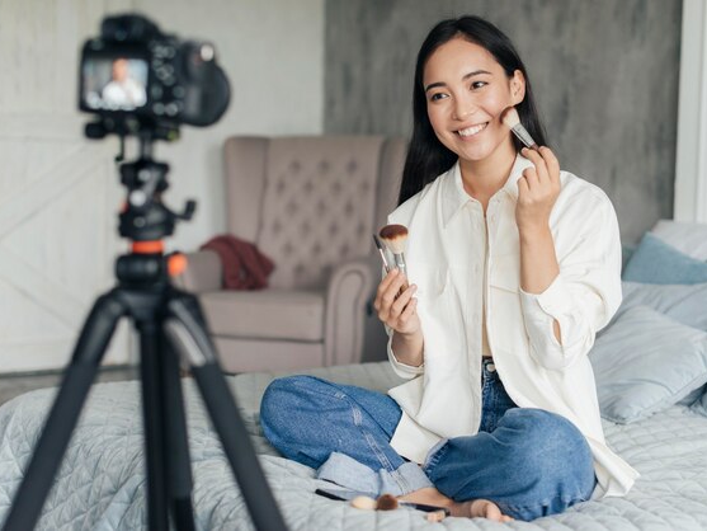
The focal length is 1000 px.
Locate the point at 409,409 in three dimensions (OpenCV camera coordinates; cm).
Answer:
(11, 28, 197)

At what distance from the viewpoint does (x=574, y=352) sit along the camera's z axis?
5.60 ft

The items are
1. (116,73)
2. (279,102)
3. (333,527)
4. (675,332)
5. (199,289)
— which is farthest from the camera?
(279,102)

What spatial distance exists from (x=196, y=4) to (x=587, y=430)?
3.90 m

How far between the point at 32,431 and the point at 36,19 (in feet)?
9.82

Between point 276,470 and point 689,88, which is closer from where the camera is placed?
point 276,470

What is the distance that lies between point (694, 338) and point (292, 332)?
2114 mm

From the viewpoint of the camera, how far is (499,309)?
1.85 meters

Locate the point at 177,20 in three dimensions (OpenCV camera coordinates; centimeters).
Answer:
(-89, -123, 505)

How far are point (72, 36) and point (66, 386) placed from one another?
13.1 ft

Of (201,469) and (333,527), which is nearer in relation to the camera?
(333,527)

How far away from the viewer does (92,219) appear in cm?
485

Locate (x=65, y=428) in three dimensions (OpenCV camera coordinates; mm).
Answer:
(-311, 176, 1086)

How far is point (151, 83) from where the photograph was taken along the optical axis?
109cm

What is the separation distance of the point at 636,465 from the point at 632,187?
173 centimetres

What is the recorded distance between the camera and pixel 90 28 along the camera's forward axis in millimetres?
4792

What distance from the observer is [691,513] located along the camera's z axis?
5.32 feet

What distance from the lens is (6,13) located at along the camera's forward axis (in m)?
4.59

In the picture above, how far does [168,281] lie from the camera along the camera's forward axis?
3.78 feet

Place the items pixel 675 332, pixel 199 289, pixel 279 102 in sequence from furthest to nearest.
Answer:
pixel 279 102 → pixel 199 289 → pixel 675 332

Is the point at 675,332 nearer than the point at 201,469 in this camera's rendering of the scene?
No

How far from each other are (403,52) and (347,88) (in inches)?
21.7

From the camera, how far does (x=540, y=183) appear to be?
5.45 ft
